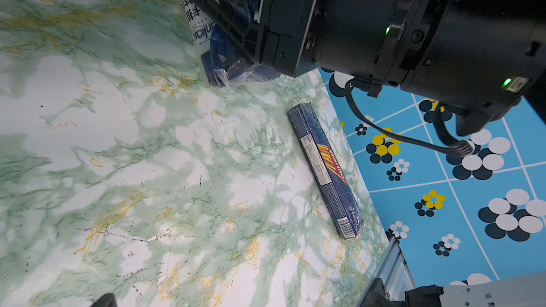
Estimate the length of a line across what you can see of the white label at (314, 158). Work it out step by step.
Physical span ≈ 9.8 cm
Edges: (305, 136), (326, 184)
Span in the image = √((326 − 305)² + (184 − 136)²) = 52 px
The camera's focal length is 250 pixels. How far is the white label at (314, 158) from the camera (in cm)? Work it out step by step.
Distance = focal length × physical span ÷ span in the image = 250 × 9.8 ÷ 52 = 47.1 cm
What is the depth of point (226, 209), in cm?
33.2
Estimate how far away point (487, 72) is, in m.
0.12
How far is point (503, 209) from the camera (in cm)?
57.9
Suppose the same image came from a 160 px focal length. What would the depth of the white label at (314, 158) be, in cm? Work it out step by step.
Distance = focal length × physical span ÷ span in the image = 160 × 9.8 ÷ 52 = 30.2 cm
